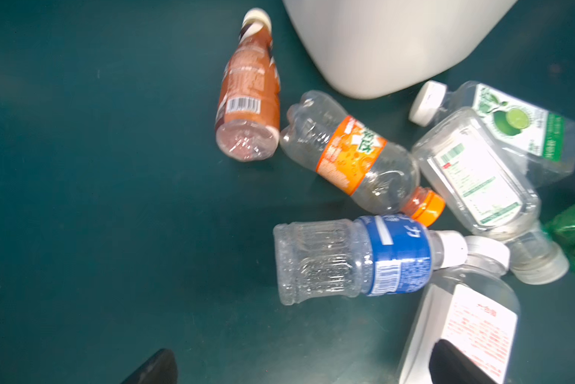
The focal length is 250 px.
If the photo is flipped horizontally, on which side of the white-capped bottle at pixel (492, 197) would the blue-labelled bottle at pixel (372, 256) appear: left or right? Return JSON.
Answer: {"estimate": "right"}
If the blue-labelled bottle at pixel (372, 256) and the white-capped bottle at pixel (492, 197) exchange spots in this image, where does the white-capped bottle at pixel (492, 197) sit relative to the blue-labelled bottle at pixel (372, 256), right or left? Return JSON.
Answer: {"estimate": "left"}
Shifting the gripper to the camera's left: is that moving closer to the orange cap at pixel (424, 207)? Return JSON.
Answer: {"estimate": "no"}
